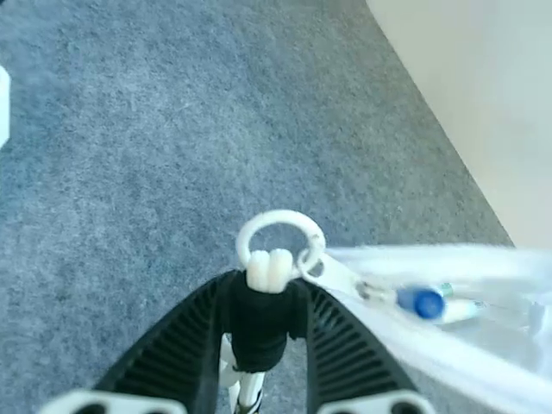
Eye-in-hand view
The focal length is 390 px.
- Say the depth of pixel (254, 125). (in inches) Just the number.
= 13.1
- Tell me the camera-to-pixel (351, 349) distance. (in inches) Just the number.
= 3.6
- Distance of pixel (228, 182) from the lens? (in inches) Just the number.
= 11.3
